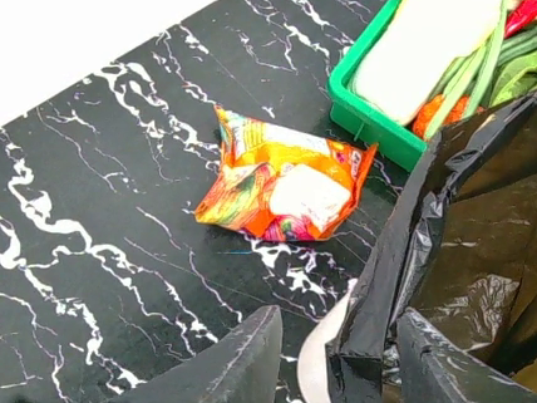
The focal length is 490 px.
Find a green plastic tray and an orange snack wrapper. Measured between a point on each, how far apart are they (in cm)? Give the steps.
Green plastic tray: at (398, 145), depth: about 47.3 cm
Orange snack wrapper: at (289, 183), depth: about 42.9 cm
Gap across the image: about 11.0 cm
Depth gap = 47.3 - 42.9 = 4.4 cm
Distance = sqrt(gap across the image^2 + depth gap^2) = sqrt(11.0^2 + 4.4^2) = 11.8 cm
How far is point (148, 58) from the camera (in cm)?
47.4
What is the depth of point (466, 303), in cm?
36.7
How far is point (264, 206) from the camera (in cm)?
42.9
